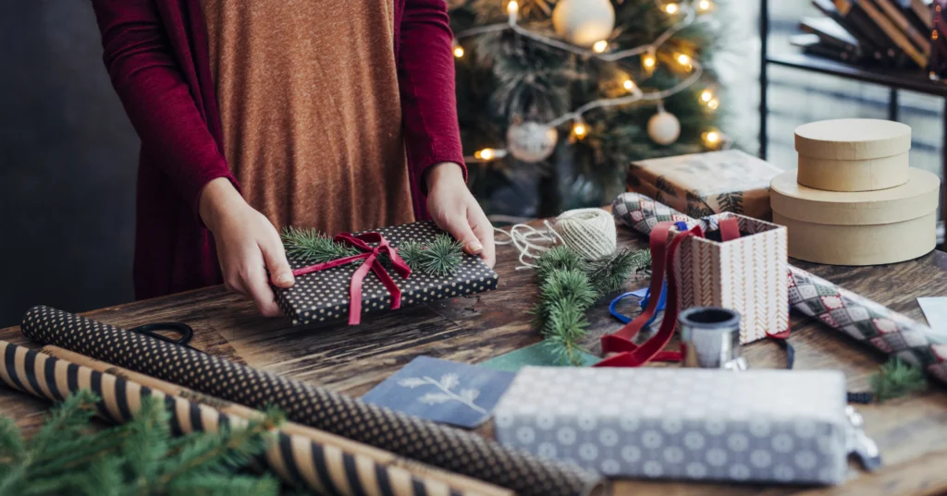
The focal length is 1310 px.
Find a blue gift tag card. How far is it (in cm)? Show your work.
Location: (441, 391)
Edges: (365, 393), (504, 391)
Size in pixels = √((504 - 365)² + (393 - 391)²) = 139 px
Physical size ≈ 15.7 cm
Depth = focal length · physical size / size in pixels = 1310 · 15.7 / 139 = 148.0 cm
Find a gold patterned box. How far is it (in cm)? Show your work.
Location: (707, 184)
Edges: (628, 178), (768, 187)
Size in pixels = √((768 - 628)² + (187 - 178)²) = 140 px
Physical size ≈ 21.8 cm
Depth = focal length · physical size / size in pixels = 1310 · 21.8 / 140 = 204.0 cm
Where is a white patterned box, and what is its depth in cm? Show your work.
Location: (682, 421)
Edges: (495, 413), (846, 429)
Size in pixels = √((846 - 495)² + (429 - 413)²) = 351 px
Physical size ≈ 35.1 cm
Depth = focal length · physical size / size in pixels = 1310 · 35.1 / 351 = 131.0 cm
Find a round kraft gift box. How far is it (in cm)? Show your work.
Location: (857, 220)
Edges: (774, 220), (935, 222)
Size in pixels = √((935 - 774)² + (222 - 220)²) = 161 px
Physical size ≈ 21.9 cm
Depth = focal length · physical size / size in pixels = 1310 · 21.9 / 161 = 178.2 cm
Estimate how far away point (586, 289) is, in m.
1.69
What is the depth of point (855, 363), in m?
1.50
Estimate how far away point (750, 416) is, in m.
1.28
